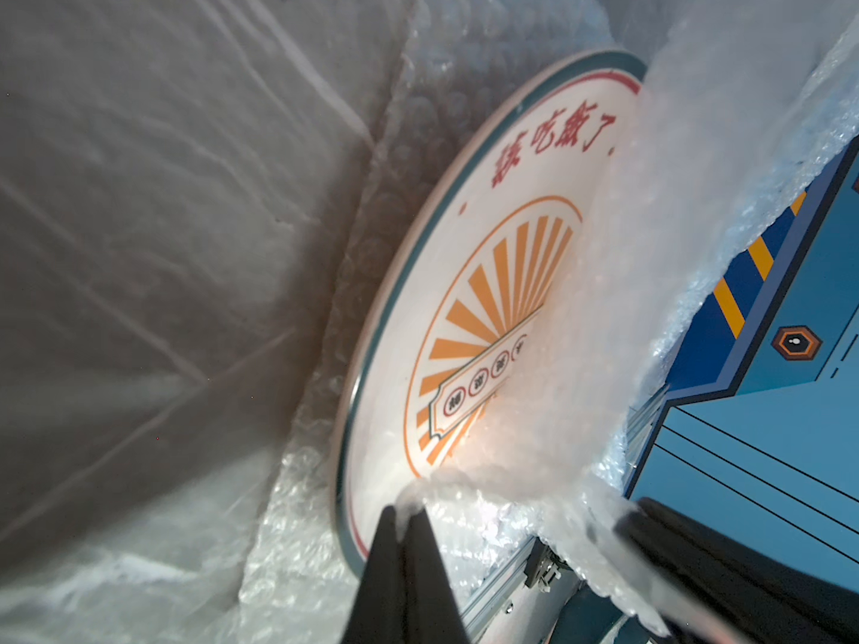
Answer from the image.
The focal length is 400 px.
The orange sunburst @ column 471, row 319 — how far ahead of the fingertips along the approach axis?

5.2 centimetres

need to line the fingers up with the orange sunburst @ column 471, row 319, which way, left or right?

right

